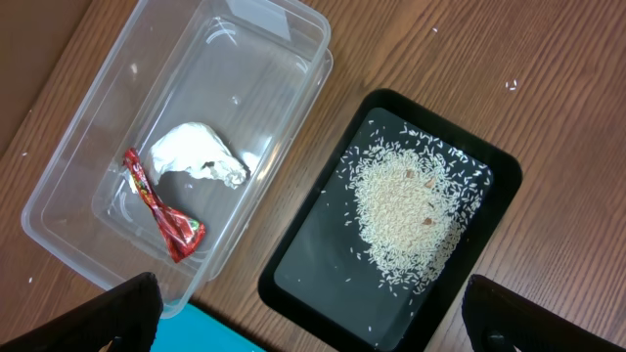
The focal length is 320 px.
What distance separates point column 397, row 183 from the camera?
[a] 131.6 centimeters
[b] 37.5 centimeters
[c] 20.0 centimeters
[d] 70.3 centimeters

b

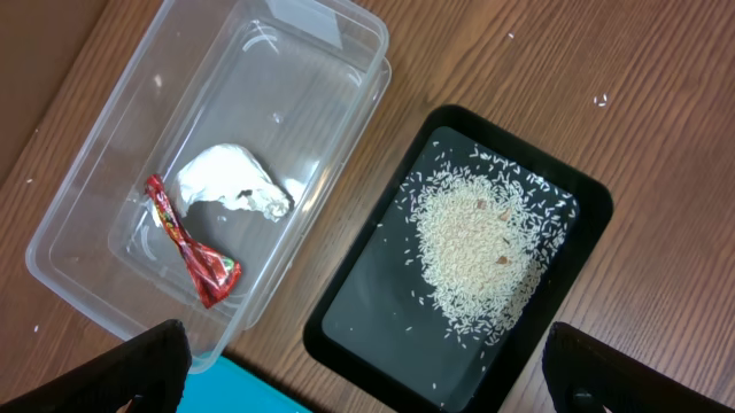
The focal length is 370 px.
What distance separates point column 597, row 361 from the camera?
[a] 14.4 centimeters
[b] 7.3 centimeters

b

